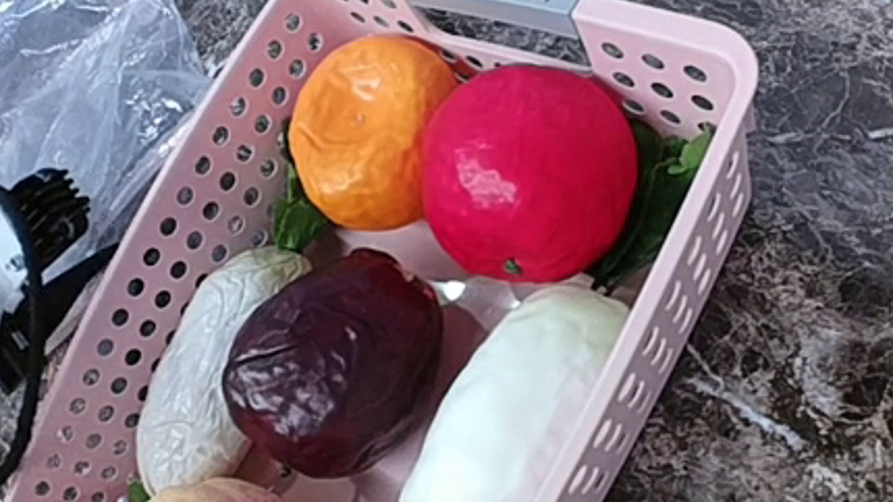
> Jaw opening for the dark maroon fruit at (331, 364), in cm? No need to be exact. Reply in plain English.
The real width of the dark maroon fruit at (331, 364) is roughly 8 cm.
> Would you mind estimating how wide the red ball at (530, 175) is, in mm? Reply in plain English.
Width-wise, the red ball at (530, 175) comes in at 70 mm.
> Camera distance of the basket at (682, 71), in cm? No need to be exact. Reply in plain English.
From the viewpoint of this photo, the basket at (682, 71) is 21 cm away.
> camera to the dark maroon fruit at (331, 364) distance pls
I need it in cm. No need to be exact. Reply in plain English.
Looking through the camera, the dark maroon fruit at (331, 364) is about 23 cm away.
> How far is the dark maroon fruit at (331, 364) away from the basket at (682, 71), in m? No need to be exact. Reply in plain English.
A string stretched from the dark maroon fruit at (331, 364) to the basket at (682, 71) would measure 0.15 m.
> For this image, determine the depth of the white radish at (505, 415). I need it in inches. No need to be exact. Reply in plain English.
The distance from the camera to the white radish at (505, 415) is 8 in.
